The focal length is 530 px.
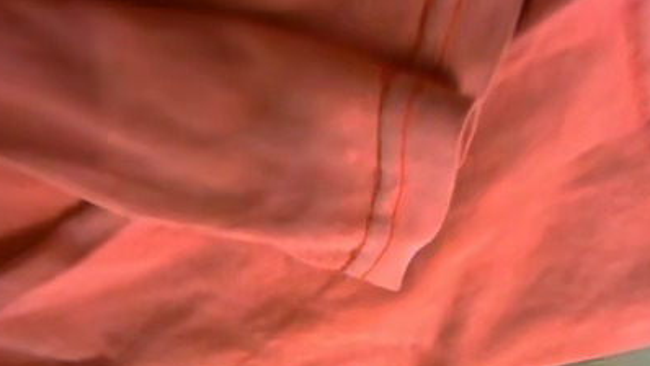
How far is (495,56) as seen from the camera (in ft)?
0.415

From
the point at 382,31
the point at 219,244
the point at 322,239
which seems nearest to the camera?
the point at 382,31

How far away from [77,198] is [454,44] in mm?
132

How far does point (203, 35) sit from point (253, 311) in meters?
0.100

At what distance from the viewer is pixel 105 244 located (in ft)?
0.605

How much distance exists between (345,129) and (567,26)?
58 mm

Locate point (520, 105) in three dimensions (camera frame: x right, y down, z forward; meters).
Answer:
(0.050, -0.020, 0.134)

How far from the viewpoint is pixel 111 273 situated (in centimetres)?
19.3

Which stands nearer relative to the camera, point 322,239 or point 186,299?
point 322,239

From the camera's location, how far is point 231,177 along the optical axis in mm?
154

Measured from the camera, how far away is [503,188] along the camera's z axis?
0.146m

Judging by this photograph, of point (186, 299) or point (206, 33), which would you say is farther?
point (186, 299)

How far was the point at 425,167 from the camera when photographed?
0.137 metres

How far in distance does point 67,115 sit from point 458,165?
0.111 metres

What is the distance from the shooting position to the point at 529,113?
0.442ft

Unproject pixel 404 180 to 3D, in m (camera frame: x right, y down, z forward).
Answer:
(0.021, -0.001, 0.140)

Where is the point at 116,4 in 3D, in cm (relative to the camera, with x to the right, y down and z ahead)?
(-5.4, -4.6, 14.1)

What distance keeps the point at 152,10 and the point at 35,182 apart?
79 mm

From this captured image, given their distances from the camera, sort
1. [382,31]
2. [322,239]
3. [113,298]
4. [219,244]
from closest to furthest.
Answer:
1. [382,31]
2. [322,239]
3. [219,244]
4. [113,298]

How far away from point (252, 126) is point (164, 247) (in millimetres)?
63

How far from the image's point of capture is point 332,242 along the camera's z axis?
0.501 ft

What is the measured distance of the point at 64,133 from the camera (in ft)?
0.511

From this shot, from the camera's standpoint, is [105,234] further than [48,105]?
Yes
